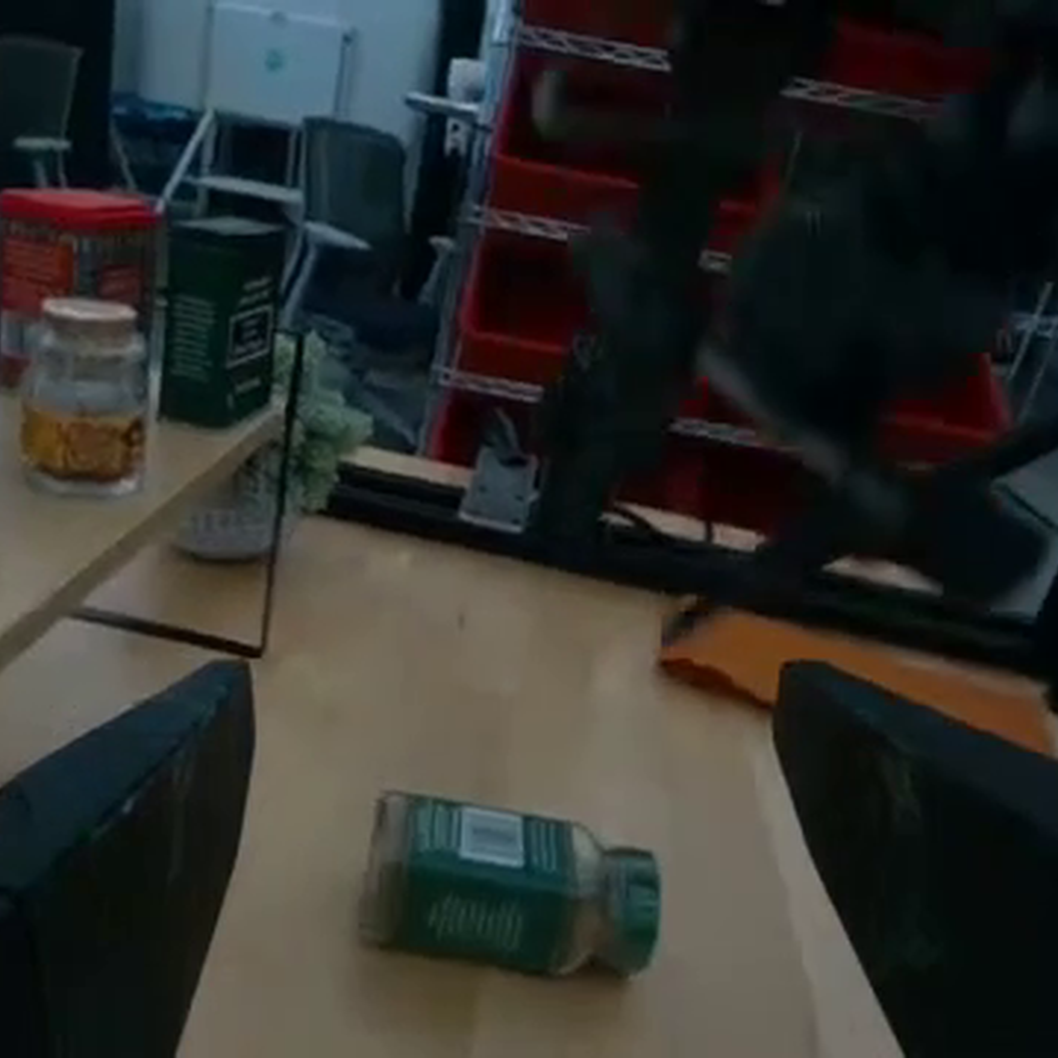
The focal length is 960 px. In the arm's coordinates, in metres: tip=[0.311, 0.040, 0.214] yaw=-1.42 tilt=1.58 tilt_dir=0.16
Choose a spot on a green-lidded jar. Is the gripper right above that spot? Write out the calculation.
Green-lidded jar: pixel (495, 886)
Going straight down, the gripper lands: below the image
Error right in the image ≈ 0.042 m
Error up in the image ≈ 0.180 m
Image right, in the arm's axes = (cos(yaw), sin(yaw)) = (cos(-1.42), sin(-1.42)) = (0.150, -0.989)
Image up, in the arm's axes = (-sin(yaw), cos(yaw)) = (0.989, 0.150)
Move = error right * image right + error up * image up = 0.042 * (0.150, -0.989) + 0.180 * (0.989, 0.150) = (0.184, -0.015) m
New position = tip + move = (0.311, 0.040) + (0.184, -0.015) = (0.495, 0.025) m
Length of the move = sqrt(0.184^2 + (-0.015)^2) = 0.185 m
Lined up (within 0.02 m)? 0.185 >= 0.02, so no
